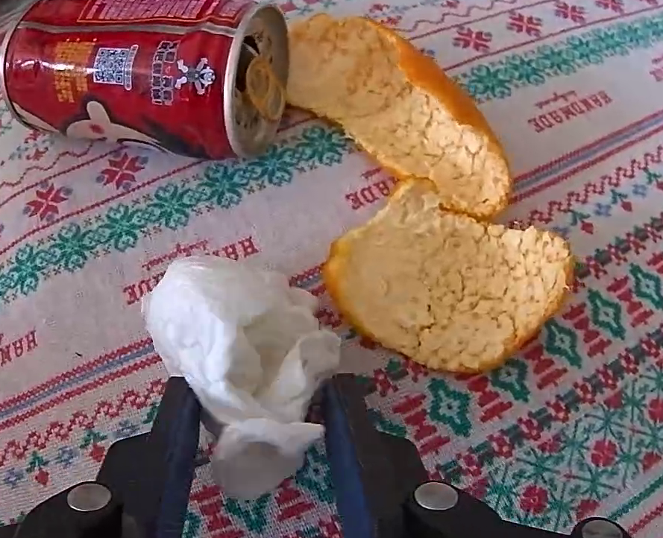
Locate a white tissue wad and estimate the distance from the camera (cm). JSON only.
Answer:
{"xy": [250, 344], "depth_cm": 9.4}

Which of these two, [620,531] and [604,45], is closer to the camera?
[620,531]

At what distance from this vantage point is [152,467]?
71 mm

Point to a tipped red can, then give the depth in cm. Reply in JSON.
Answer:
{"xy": [142, 68], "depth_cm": 13.9}

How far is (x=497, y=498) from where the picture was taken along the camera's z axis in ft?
0.398

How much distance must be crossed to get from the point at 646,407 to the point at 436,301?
0.218 ft

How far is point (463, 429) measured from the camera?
0.130 meters

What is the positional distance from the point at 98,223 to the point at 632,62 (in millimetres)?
215

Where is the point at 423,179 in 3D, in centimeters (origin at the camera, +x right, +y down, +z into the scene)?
(2.5, -2.3, 14.5)

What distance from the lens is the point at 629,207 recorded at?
16.1 cm

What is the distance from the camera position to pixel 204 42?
0.449ft

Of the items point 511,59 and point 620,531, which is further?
point 511,59

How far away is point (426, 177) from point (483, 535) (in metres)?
0.109

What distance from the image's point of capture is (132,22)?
0.471 feet

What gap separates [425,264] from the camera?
14.2 centimetres

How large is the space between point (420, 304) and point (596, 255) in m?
0.060

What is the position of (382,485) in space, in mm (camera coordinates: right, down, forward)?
(7, 29, 71)

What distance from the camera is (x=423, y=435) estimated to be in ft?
0.428

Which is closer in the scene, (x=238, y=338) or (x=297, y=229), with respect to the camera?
(x=238, y=338)
